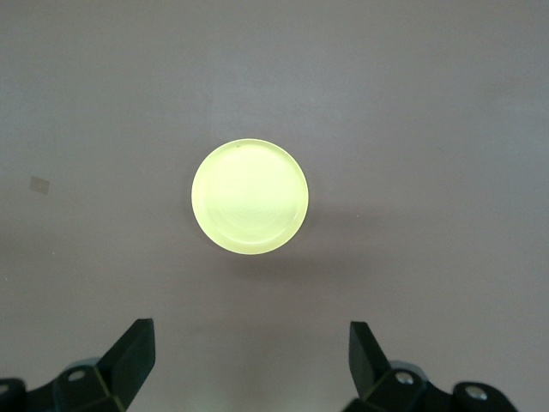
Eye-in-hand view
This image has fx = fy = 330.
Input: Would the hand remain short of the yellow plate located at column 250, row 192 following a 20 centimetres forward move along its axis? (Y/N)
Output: Y
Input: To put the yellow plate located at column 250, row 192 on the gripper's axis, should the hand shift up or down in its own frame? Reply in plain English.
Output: In the tool frame, the vertical direction toward the yellow plate located at column 250, row 192 is up.
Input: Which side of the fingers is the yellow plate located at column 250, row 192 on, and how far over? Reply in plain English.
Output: Measured left/right from the fingertips, the yellow plate located at column 250, row 192 sits 0.027 metres left.
